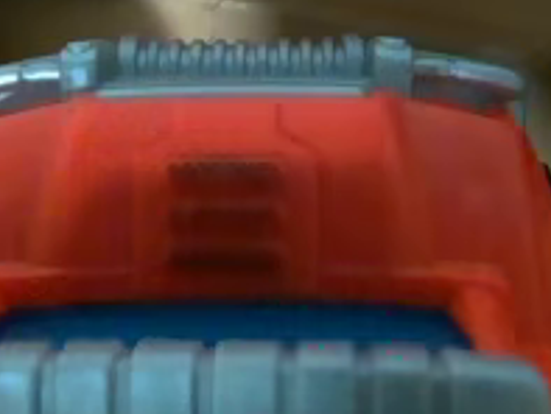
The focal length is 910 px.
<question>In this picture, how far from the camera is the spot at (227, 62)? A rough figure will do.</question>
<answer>8 centimeters, roughly.</answer>
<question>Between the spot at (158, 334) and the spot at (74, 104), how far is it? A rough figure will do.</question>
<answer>Somewhere around 2 centimeters.</answer>
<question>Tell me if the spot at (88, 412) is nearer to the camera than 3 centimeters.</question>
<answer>No</answer>
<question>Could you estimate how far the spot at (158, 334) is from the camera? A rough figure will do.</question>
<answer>Estimated at 7 centimeters.</answer>
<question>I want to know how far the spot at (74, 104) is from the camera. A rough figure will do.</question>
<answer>It's about 8 centimeters away.</answer>
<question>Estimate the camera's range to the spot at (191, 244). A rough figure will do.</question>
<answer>That's 7 centimeters.</answer>
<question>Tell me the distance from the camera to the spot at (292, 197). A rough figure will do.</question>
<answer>It's about 7 centimeters away.</answer>
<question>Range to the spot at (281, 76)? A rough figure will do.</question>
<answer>8 centimeters, roughly.</answer>
